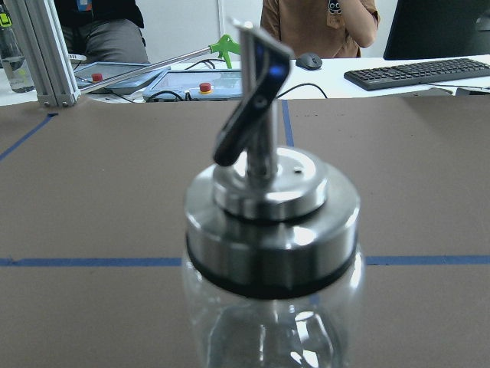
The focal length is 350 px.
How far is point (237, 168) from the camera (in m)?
0.103
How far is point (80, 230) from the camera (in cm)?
35.1
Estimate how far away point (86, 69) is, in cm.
114.0
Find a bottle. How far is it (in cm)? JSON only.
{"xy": [272, 261], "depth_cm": 9.4}
